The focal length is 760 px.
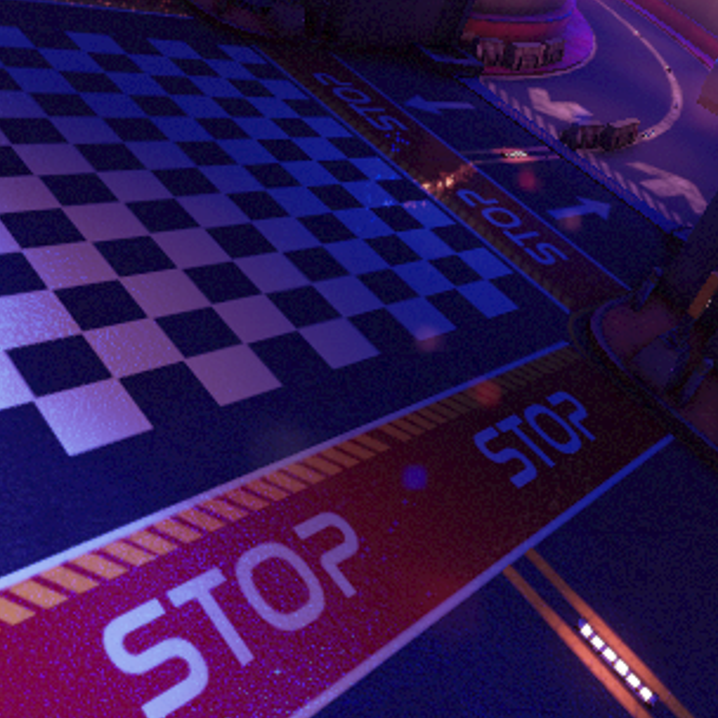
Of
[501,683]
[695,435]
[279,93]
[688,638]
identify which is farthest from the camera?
[279,93]

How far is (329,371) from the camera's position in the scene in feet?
37.4

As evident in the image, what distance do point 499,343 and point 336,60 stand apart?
12.2 meters

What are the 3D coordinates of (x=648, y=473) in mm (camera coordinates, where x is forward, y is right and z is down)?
(11728, 4664, 1823)

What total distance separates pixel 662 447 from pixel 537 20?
23054 mm

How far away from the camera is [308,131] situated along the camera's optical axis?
683 inches

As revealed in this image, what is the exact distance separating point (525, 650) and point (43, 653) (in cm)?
479

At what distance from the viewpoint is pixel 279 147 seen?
16.3 meters

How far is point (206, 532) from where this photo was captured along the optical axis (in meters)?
8.93

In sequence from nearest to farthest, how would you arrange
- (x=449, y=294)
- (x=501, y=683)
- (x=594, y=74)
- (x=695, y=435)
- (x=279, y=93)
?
(x=501, y=683) → (x=695, y=435) → (x=449, y=294) → (x=279, y=93) → (x=594, y=74)

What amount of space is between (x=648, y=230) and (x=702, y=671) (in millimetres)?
13196

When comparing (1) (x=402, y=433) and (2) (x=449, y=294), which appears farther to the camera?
(2) (x=449, y=294)

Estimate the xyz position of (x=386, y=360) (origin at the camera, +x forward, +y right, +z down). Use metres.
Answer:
(11.99, 0.51, -0.03)

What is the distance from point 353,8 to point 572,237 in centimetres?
999

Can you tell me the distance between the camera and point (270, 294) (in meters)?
12.4

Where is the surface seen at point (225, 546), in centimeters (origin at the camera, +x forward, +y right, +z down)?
(886, -132, 195)

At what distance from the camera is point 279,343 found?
11578 mm

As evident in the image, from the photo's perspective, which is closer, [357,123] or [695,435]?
[695,435]

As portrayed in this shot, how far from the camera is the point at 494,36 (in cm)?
2711

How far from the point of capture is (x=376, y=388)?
11.4m

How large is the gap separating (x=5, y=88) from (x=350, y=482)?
1011 cm

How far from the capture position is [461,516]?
10048mm

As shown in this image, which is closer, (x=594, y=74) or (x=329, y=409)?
(x=329, y=409)
